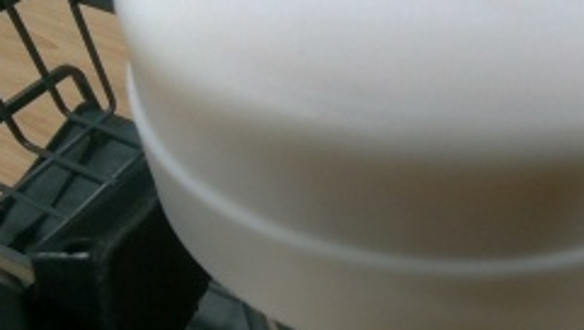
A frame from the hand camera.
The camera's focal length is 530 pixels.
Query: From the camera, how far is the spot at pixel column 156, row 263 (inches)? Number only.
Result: 2.9
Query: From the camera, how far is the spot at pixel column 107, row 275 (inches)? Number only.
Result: 2.5
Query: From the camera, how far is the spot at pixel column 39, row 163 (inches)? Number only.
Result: 8.8
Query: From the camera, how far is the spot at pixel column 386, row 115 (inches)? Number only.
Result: 1.5
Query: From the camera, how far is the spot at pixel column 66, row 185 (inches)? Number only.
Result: 8.5
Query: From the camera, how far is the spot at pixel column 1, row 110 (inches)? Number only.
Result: 8.2
